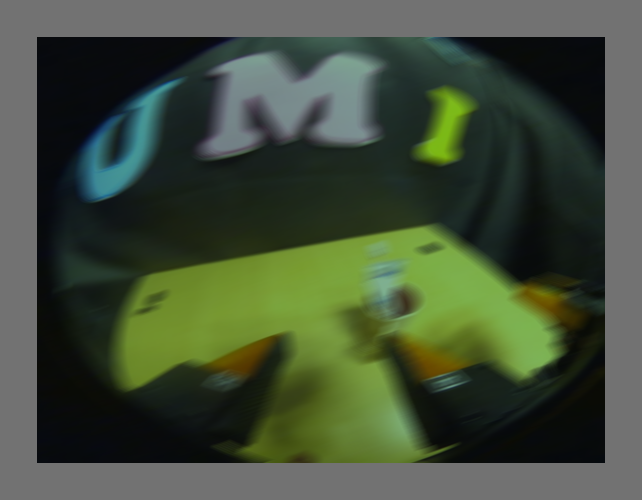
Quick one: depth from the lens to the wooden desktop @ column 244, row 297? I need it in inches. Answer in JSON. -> {"value_in": 15.2}
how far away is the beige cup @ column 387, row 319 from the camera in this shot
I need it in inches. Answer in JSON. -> {"value_in": 8.7}
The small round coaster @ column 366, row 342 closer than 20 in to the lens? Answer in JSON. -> {"value": true}
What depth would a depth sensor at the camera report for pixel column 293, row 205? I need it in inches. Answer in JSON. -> {"value_in": 17.1}
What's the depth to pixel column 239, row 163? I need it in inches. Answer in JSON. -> {"value_in": 12.7}
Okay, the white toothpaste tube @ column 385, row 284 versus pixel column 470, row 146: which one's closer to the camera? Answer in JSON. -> {"value": "white toothpaste tube @ column 385, row 284"}
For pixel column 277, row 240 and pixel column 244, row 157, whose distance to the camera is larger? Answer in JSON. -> {"value": "pixel column 277, row 240"}
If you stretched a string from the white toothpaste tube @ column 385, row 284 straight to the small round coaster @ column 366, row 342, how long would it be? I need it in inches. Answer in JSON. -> {"value_in": 5.1}
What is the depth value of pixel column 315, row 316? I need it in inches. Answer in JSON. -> {"value_in": 13.4}
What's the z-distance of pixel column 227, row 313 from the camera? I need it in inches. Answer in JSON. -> {"value_in": 13.6}
